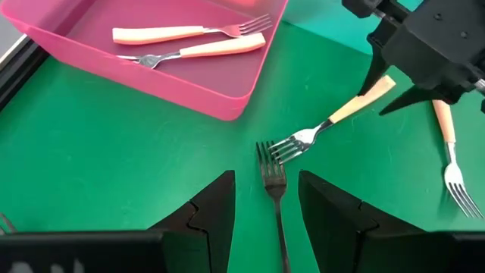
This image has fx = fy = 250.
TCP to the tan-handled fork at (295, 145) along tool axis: 17 centimetres
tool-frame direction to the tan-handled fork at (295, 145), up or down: Down
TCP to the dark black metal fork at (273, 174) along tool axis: 14 centimetres
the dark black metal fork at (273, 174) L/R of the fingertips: Right
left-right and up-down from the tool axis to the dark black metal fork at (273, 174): 2 centimetres right / 7 centimetres down
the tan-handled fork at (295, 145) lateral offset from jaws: 5 centimetres right
